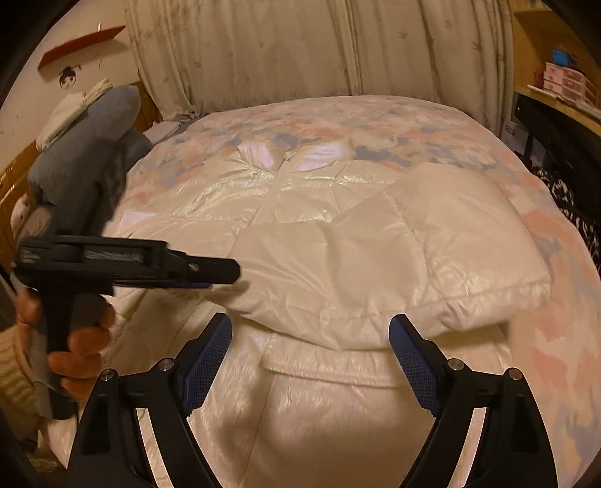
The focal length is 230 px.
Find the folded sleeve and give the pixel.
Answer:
[375,262]

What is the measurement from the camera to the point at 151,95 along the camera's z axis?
131.3 cm

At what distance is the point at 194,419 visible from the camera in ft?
0.492

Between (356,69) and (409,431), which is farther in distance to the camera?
(356,69)

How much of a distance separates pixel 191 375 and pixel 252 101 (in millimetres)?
1775

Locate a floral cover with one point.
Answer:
(375, 120)

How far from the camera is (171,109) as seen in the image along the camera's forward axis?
1.480m

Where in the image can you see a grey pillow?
(94, 143)

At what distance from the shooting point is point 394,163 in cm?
44.7

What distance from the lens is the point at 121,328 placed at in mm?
217

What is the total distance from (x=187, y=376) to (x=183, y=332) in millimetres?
177

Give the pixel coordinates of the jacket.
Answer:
(337, 412)

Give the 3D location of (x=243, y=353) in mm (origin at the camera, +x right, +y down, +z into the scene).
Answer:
(-55, 93, 194)

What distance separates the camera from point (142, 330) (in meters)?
0.216

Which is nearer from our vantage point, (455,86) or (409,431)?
(409,431)

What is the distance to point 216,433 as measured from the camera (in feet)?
0.464

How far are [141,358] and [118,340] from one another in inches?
2.11

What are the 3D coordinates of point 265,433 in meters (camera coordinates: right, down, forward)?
(-0.031, 0.147, 0.144)

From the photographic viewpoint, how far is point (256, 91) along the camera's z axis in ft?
4.294

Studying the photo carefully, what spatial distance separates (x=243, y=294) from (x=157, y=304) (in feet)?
0.433

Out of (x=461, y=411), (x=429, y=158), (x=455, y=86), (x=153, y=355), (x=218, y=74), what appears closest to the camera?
(x=461, y=411)
